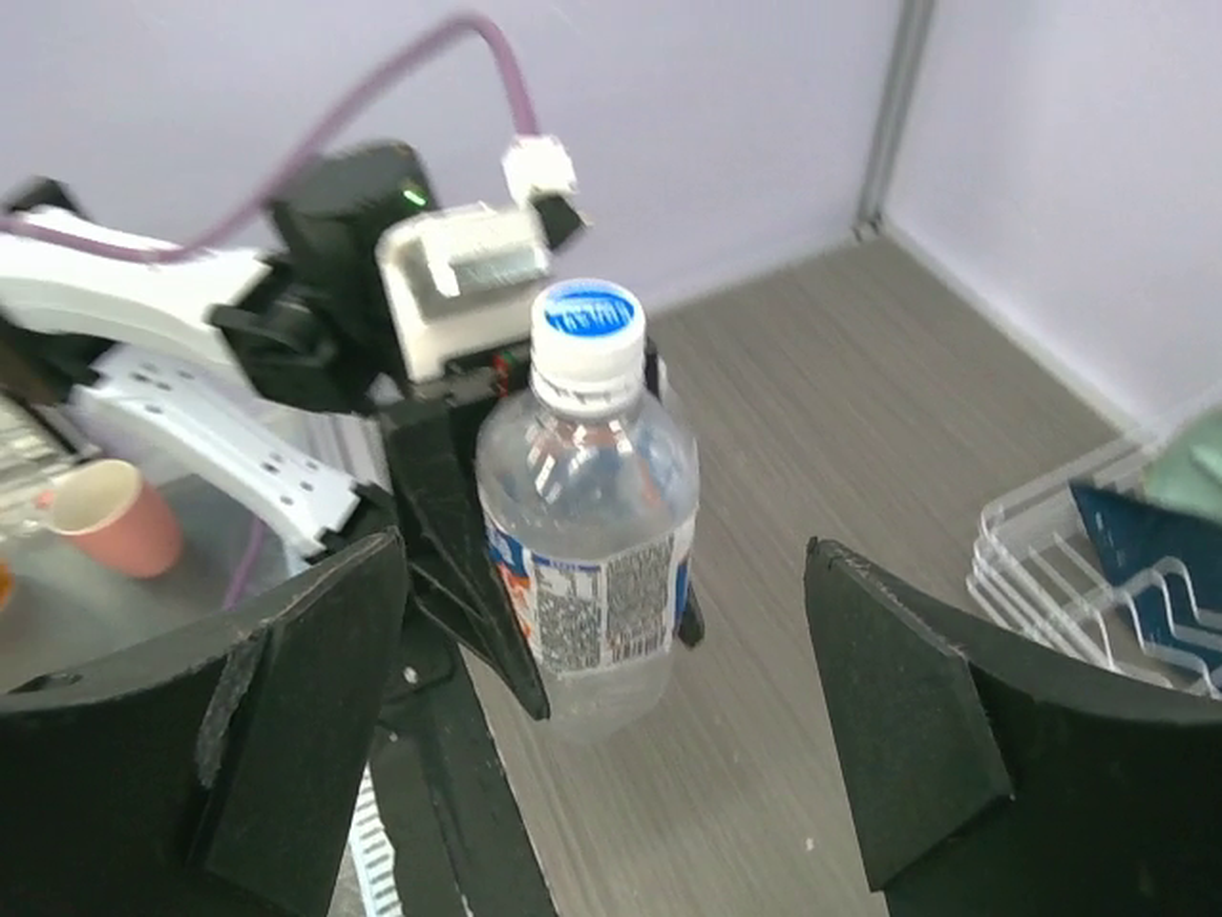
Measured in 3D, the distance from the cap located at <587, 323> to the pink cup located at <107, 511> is 702 mm.
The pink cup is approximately 87 mm in width.
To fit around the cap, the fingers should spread 29 mm.
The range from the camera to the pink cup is 700 mm.
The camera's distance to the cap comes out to 188 mm.
